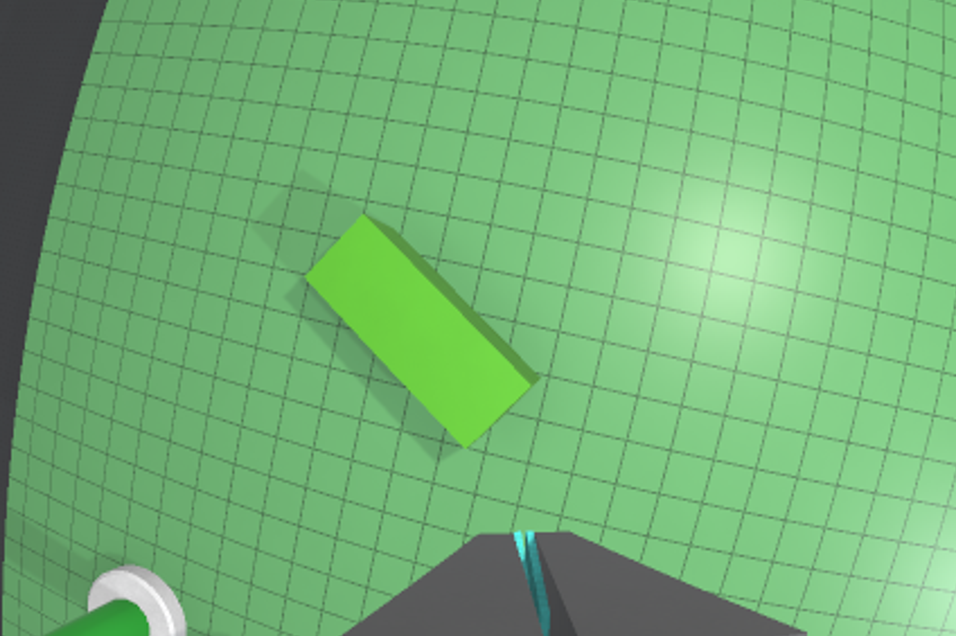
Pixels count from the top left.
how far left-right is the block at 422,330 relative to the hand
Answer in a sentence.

For the fingers to line up with the block at 422,330, the hand should shift 3.3 centimeters left.

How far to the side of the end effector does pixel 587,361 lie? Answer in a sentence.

I need to move sideways to line up with pixel 587,361, and the move is 7.0 centimeters right.

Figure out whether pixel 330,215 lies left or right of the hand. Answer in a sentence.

The lateral correction needed for pixel 330,215 is to the left.

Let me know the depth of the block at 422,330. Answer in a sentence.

In camera coordinates, the block at 422,330 has a depth of 42.2 centimeters.

